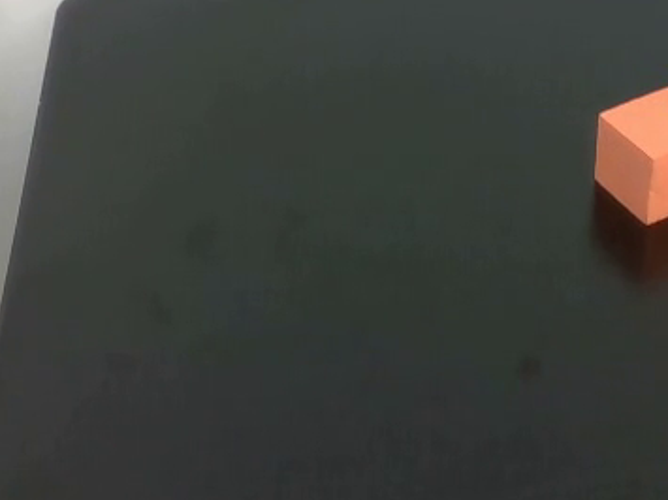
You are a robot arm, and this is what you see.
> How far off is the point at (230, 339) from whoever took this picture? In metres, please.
0.453 metres.
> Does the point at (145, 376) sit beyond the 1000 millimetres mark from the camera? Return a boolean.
False
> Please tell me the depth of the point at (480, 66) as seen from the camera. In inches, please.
22.9 inches.
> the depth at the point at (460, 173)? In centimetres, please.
51.7 centimetres.
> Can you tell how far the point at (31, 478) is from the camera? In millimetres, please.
413 millimetres.
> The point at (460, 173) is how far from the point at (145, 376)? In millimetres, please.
171 millimetres.
